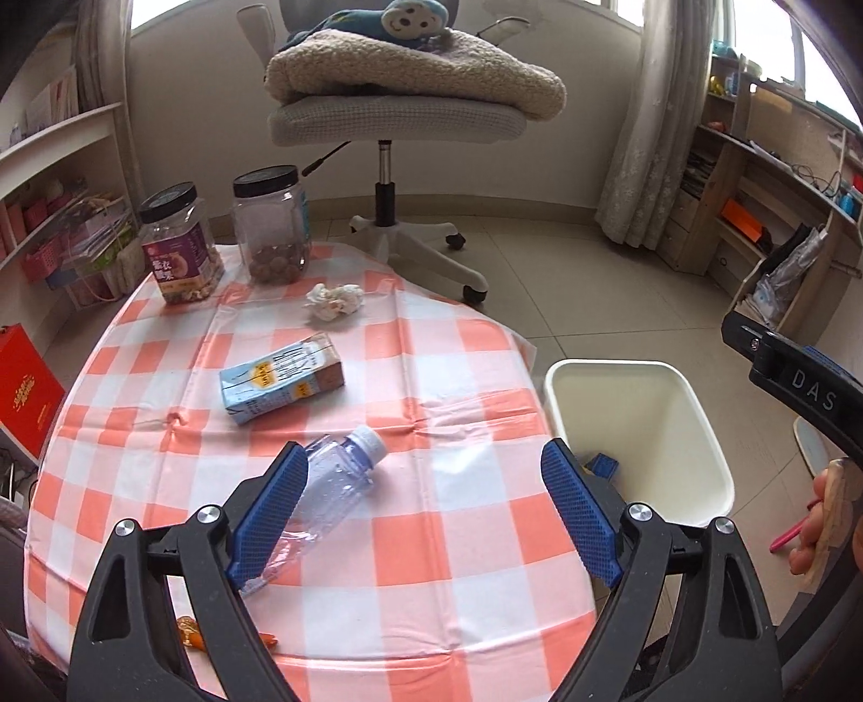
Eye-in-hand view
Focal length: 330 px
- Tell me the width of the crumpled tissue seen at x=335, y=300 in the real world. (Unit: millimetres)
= 39
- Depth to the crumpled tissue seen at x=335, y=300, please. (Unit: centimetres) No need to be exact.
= 37
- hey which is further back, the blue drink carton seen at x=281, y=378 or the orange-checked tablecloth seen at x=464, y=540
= blue drink carton
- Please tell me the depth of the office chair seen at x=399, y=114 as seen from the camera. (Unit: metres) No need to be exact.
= 0.40
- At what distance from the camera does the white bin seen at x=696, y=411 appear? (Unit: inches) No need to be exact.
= 12
